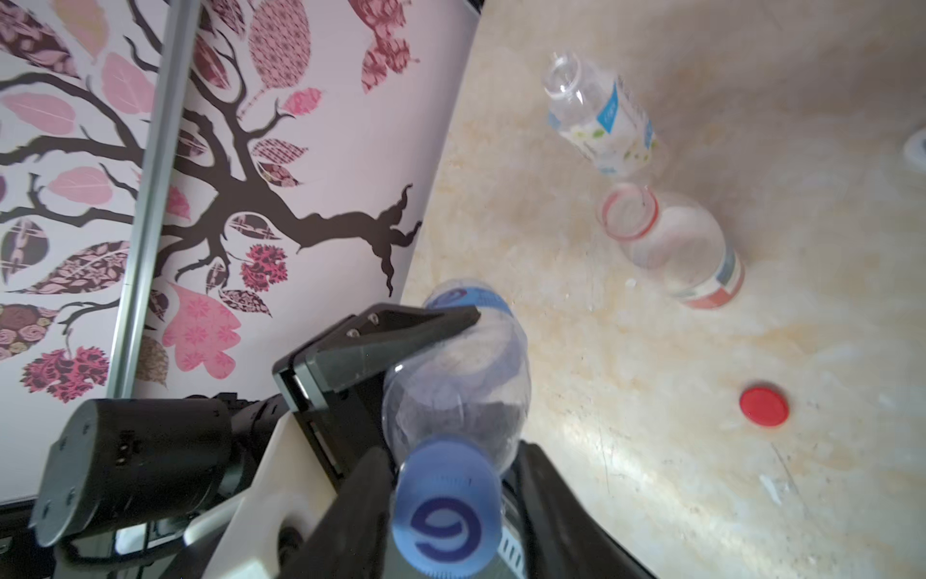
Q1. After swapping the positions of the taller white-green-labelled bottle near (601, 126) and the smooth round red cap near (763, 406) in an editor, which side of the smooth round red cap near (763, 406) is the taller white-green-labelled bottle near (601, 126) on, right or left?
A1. Right

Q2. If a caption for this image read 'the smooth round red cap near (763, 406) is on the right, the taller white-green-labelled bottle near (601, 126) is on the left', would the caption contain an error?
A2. No

